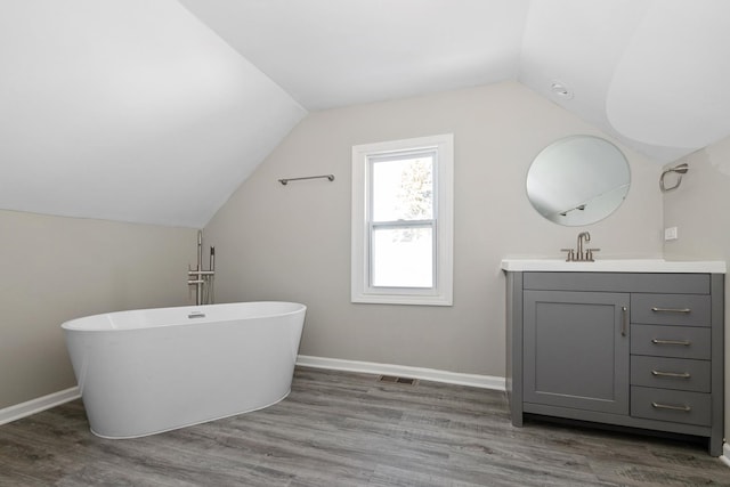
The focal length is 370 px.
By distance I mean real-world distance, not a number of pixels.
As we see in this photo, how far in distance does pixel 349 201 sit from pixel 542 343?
1847 mm

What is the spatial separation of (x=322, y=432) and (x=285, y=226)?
1881 millimetres

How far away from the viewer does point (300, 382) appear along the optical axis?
2.87 m

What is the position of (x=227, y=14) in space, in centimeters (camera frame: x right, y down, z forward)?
(-76, -127, 203)

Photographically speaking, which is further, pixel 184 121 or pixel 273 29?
pixel 184 121

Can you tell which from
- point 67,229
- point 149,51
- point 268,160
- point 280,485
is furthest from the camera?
point 268,160

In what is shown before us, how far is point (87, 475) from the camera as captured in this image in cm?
166

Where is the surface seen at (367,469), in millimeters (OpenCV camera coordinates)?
(13, 1064, 1721)

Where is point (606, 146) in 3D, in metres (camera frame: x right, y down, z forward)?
(1.66, -0.67, 2.51)

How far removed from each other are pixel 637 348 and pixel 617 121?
4.49 feet

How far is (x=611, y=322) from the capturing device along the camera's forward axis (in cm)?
199

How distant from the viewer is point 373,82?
2805 mm

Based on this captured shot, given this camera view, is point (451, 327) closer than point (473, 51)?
No

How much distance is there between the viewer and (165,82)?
2248 mm

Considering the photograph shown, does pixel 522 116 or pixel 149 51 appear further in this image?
pixel 522 116

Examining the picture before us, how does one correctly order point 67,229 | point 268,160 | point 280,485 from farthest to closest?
point 268,160 → point 67,229 → point 280,485

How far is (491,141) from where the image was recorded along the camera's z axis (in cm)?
279

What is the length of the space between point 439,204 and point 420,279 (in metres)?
0.64

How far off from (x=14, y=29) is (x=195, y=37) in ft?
2.68

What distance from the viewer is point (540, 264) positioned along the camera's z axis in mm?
2135

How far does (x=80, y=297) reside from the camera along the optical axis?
2613mm

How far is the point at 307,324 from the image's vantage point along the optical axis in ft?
10.9

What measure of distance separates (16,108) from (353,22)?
1.79 metres
